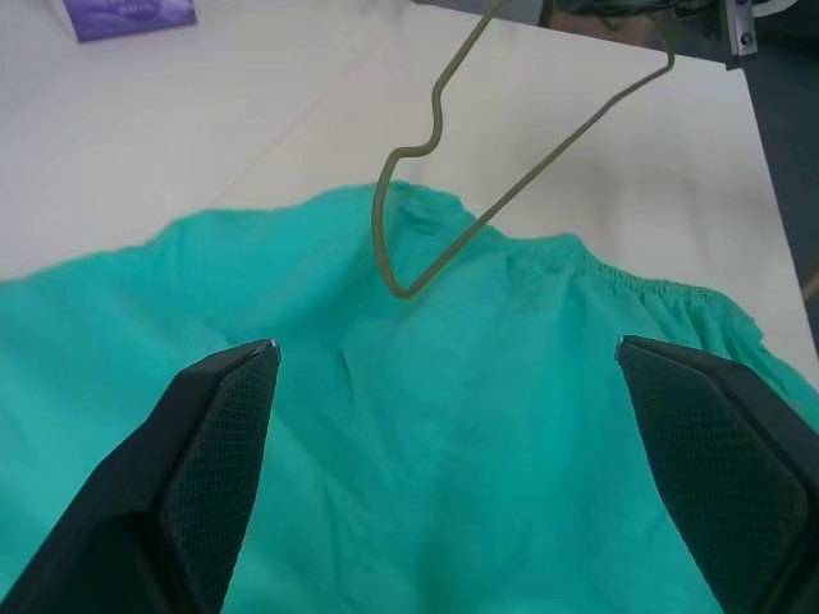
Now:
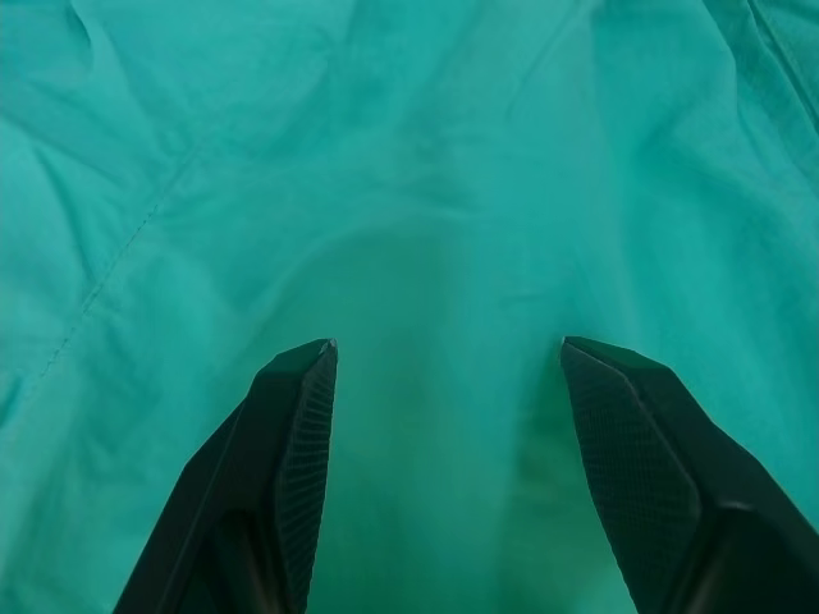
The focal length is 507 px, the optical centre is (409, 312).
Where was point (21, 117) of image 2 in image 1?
[310, 442]
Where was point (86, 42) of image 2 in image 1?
[352, 388]
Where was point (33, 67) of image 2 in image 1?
[319, 402]
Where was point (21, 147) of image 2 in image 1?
[309, 468]
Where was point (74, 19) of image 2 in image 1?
[344, 365]
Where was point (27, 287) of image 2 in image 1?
[308, 586]
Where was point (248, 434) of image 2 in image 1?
on the gripper
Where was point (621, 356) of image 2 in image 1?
on the gripper
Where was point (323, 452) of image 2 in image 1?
on the gripper
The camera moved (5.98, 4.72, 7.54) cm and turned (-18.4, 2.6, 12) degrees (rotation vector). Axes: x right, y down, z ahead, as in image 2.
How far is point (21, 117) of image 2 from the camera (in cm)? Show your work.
Same point in image 1: (310, 442)
Lens distortion: too large to triangulate
Depth by eye: about 13.3 cm
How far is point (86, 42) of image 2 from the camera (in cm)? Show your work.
Same point in image 1: (352, 388)
Lens distortion: small
With the camera's turn undone = (352, 388) rotated by (18.4, -2.6, -12) degrees = (329, 238)
Disparity in x = 329 - 86 = 243 px
Pixels from centre = 329 - 409 = -80 px
Depth = (focal length * move right - pixels from centre * move ahead) / disparity = (507 * 5.98 - (-80) * 7.54) / 243 = (3031.86 - (-603.2)) / 243 = 3635.06 / 243 = 15.0 cm
